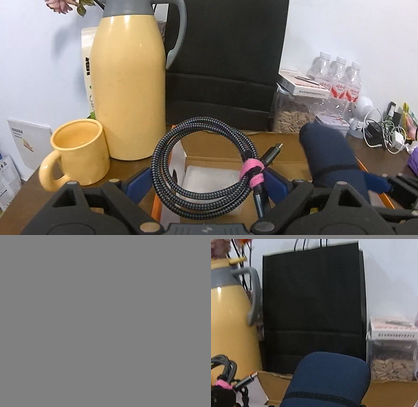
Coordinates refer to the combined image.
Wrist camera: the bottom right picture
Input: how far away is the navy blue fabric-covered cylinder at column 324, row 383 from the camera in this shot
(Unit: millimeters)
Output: approximately 121 millimeters
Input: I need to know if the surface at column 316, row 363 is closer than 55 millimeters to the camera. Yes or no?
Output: no
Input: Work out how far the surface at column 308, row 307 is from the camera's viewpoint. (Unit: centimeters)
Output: approximately 45.5 centimeters
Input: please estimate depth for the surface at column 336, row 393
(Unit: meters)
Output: approximately 0.115 meters
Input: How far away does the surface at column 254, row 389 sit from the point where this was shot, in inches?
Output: approximately 13.8 inches
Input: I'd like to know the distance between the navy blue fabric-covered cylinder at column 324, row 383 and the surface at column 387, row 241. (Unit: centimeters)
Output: approximately 47.0 centimeters
